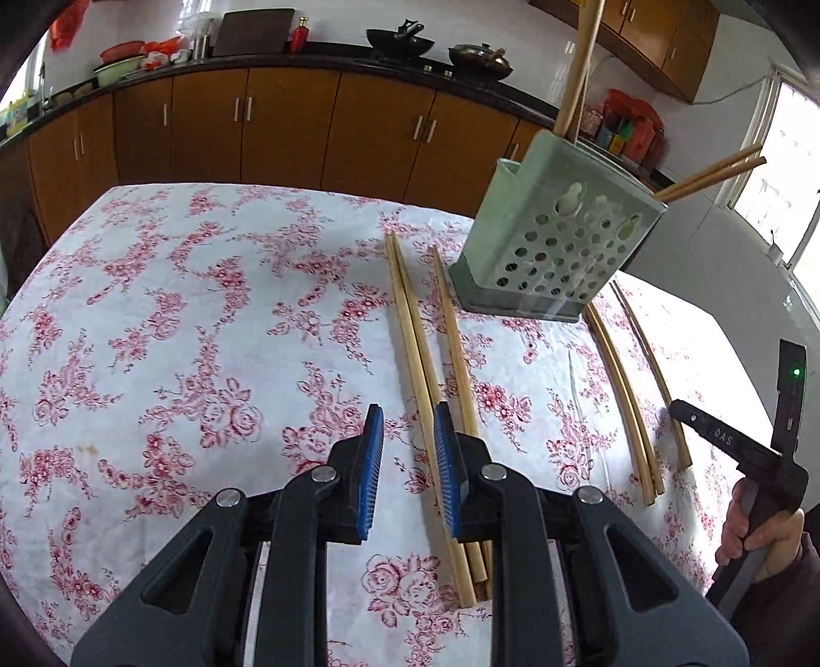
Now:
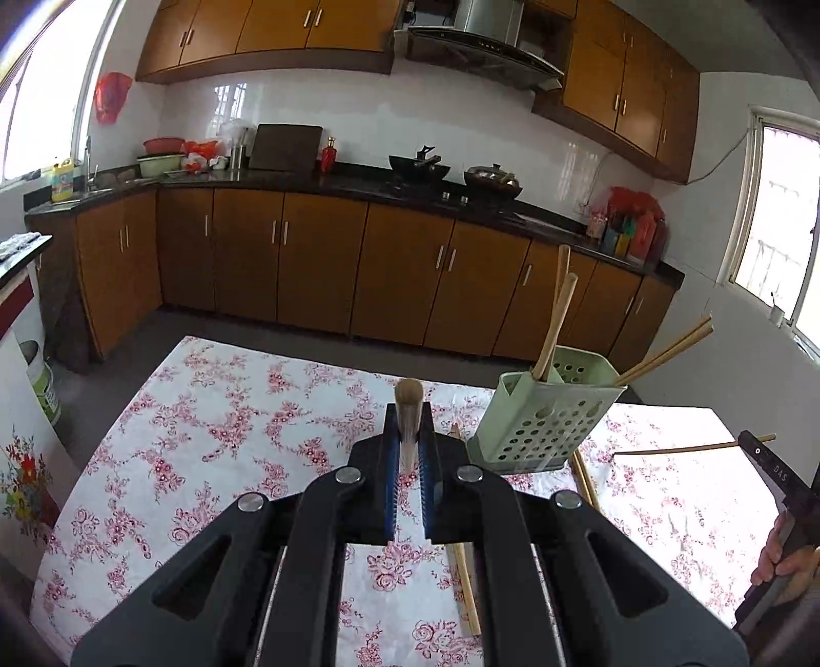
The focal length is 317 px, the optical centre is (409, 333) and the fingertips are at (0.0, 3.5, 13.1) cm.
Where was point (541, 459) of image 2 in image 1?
[554, 298]
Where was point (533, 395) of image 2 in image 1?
[554, 163]
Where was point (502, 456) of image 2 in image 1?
[502, 280]
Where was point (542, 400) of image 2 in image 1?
[567, 178]
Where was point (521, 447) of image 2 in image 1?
[530, 268]
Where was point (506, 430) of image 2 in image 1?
[509, 231]
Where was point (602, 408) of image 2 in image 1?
[637, 228]
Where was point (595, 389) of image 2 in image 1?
[634, 187]
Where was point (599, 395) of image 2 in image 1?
[637, 205]
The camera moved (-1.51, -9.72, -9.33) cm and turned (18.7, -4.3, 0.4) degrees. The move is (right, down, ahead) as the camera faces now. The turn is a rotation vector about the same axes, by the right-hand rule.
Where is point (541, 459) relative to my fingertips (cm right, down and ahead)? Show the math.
Match in image 1: (554, 298)
Lens distortion: too large to triangulate
Estimated depth ≈ 32.0 cm
Right of the camera ≈ 15.2 cm
Down from the camera ≈ 14.4 cm
Offset = (right, down, depth) − fingertips = (15.2, 14.4, 32.0) − (0.0, 3.5, 13.1) = (15.2, 10.9, 18.9) cm
Is that point where the fingertips would close? no
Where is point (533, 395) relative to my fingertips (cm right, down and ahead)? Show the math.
Match in image 1: (554, 163)
Lens distortion: too large to triangulate
Estimated depth ≈ 25.2 cm
Right of the camera ≈ 10.6 cm
Down from the camera ≈ 5.3 cm
Offset = (right, down, depth) − fingertips = (10.6, 5.3, 25.2) − (0.0, 3.5, 13.1) = (10.6, 1.8, 12.1) cm
Is that point where the fingertips would close? no
